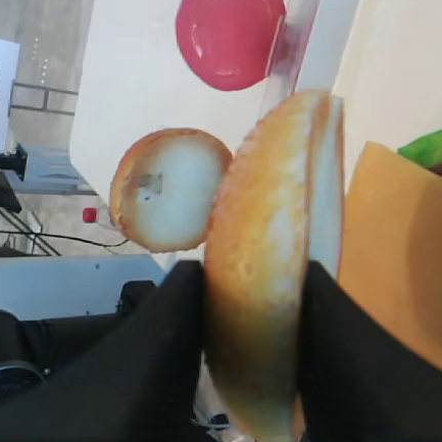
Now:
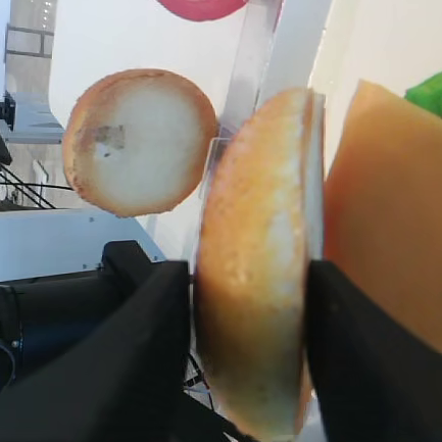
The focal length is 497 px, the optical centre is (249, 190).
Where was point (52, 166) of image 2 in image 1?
[46, 218]
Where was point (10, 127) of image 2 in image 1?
[21, 177]
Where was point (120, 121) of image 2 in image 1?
[160, 171]
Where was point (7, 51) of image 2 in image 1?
[12, 106]
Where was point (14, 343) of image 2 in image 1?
[46, 371]
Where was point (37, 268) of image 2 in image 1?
[42, 314]
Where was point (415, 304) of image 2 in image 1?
[409, 307]
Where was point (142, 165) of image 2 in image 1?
[174, 208]
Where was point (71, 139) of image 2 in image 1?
[120, 184]
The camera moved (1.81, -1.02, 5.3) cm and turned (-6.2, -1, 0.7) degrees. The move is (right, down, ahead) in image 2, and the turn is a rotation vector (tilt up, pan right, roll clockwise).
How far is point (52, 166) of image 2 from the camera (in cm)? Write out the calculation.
Match in image 1: (46, 218)
Lens distortion: small
With the camera's turn undone = (46, 218) rotated by (6.2, 1, -0.7) degrees = (56, 167)
Parallax in x = 56 - 52 = 4 px, too small to triangulate
Depth by eye ≈ 352.1 cm
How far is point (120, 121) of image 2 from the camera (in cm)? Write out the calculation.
Match in image 1: (160, 171)
Lens distortion: small
With the camera's turn undone = (160, 171) rotated by (6.2, 1, -0.7) degrees = (168, 118)
Parallax in x = 168 - 120 = 48 px
Pixels from centre = 168 - 249 = -81 px
Depth = (focal length * move right - pixels from centre * move ahead) / parallax = (497 * 1.81 - (-81) * 5.3) / 48 = (899.57 - (-429.3)) / 48 = 1328.87 / 48 = 27.7 cm
